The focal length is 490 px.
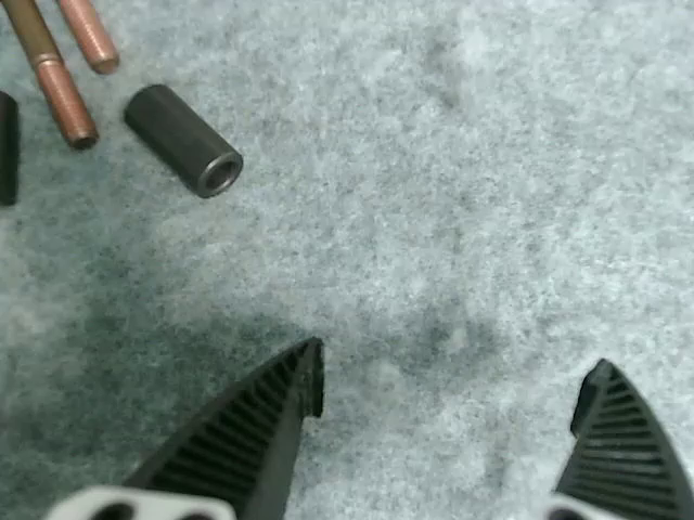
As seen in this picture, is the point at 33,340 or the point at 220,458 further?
the point at 33,340

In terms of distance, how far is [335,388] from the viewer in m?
0.135

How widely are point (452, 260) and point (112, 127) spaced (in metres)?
0.110

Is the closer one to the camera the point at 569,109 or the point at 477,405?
the point at 477,405

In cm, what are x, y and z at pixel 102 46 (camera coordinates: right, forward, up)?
(-8.0, 15.2, 6.7)

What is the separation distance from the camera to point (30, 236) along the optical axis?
14.1 cm

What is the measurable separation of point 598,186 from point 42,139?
0.553ft

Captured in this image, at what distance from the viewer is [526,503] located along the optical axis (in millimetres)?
130

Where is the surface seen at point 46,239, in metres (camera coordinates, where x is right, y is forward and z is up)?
(-0.090, 0.141, 0.006)

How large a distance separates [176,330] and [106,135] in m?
0.063

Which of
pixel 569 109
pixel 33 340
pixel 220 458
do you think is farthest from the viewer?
pixel 569 109

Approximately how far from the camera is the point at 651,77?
0.159 metres

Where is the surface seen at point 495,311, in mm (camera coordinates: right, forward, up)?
(39, 141, -15)

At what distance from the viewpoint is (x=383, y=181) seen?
0.487 feet

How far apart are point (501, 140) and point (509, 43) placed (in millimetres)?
34

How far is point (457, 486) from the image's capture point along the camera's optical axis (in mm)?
130

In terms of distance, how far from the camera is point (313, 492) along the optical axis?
13.0 cm

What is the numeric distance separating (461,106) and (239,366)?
104 millimetres

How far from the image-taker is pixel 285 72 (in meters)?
0.155

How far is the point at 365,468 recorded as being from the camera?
5.16 inches

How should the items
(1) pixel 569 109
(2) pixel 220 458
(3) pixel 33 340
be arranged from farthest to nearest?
(1) pixel 569 109 > (3) pixel 33 340 > (2) pixel 220 458

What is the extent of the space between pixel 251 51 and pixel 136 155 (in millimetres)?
49
